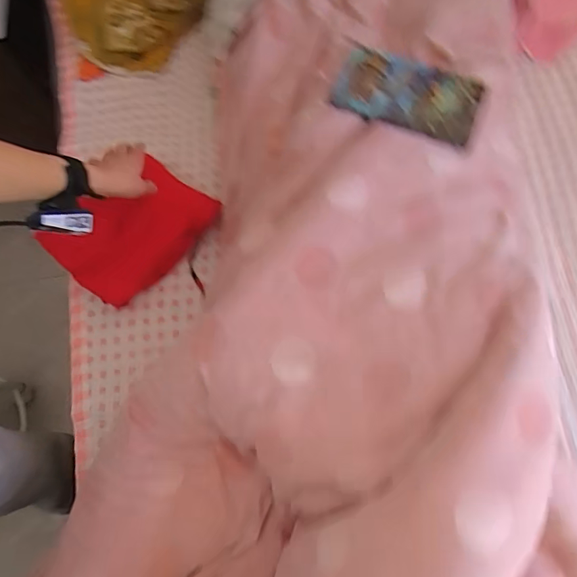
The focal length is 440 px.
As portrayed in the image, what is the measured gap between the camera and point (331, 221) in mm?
538

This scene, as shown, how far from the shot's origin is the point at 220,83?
80.7 centimetres

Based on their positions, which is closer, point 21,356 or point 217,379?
point 217,379

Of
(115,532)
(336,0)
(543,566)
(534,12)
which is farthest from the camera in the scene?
(534,12)

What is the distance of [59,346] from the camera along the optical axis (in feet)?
3.929

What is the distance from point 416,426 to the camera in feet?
1.432

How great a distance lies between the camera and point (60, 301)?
119.9cm

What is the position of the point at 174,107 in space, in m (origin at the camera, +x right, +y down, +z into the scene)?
(-0.225, -0.357, 0.871)

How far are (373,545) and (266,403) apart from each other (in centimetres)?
17.0

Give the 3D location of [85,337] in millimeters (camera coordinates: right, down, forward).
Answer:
(-337, 81, 735)

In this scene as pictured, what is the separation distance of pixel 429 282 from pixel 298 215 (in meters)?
0.179

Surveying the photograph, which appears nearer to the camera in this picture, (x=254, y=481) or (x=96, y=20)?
(x=254, y=481)

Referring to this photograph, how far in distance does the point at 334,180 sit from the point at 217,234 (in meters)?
0.284

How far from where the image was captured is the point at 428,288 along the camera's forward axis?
0.496m

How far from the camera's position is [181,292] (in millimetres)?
749

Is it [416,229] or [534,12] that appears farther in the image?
[534,12]

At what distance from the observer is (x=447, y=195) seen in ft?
1.807

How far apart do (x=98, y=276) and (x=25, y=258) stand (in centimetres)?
60.1

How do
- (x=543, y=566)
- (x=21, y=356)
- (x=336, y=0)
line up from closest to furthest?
(x=543, y=566)
(x=336, y=0)
(x=21, y=356)

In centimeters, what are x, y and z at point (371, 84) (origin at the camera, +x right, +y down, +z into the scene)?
(11.9, -29.1, 63.1)

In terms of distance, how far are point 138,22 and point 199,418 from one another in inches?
31.23

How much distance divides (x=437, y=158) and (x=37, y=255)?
104.7 cm

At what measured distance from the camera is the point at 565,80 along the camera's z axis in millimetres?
800
